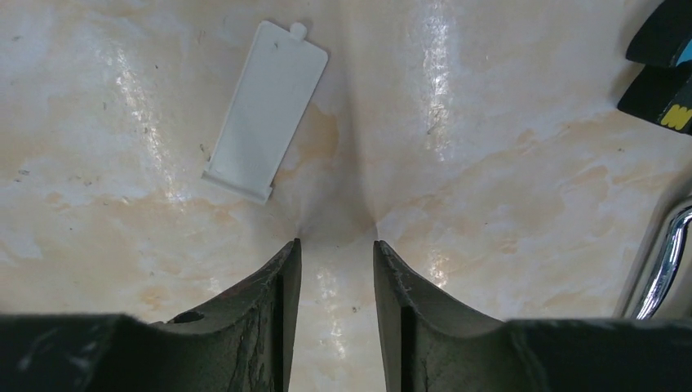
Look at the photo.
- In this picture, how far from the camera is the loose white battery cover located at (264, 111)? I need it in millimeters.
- ~124 mm
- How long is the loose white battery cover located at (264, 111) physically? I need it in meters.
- ~0.065 m
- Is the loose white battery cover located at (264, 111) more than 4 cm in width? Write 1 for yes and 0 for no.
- 0
